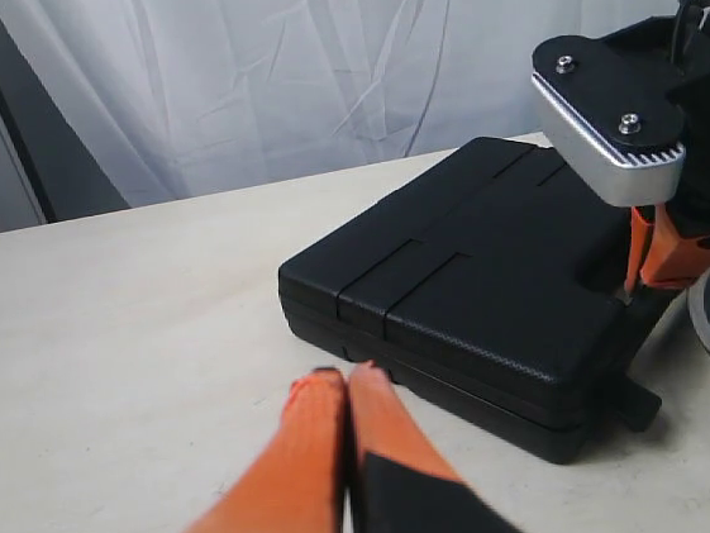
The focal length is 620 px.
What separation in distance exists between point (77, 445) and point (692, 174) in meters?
0.371

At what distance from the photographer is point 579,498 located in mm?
327

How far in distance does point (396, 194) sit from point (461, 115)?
0.347 m

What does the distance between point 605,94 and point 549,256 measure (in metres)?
0.213

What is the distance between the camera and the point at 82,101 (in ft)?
2.467

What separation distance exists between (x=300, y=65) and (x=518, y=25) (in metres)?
0.266

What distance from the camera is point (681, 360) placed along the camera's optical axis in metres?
0.402

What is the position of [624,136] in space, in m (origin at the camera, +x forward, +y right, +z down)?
(0.190, 0.081, -0.039)

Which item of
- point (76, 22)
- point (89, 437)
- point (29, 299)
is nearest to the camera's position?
point (89, 437)

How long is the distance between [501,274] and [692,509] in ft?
0.509

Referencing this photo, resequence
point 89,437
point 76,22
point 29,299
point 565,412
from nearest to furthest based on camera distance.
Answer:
point 565,412 < point 89,437 < point 29,299 < point 76,22

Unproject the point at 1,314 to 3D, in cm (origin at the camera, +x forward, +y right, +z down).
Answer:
(54.5, -31.0, 4.2)

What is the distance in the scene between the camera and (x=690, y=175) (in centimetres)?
22.2

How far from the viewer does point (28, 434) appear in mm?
411

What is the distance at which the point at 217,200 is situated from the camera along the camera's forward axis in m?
0.700

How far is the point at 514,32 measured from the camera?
0.758 metres

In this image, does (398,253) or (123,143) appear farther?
(123,143)

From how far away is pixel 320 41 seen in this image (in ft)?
2.413

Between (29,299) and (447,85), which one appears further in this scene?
(447,85)

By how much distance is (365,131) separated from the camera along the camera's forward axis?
2.644 feet

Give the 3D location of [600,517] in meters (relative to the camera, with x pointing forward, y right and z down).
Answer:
(0.317, 0.121, 0.123)

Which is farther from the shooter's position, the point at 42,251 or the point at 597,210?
the point at 42,251

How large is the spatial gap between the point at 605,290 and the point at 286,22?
0.501 metres
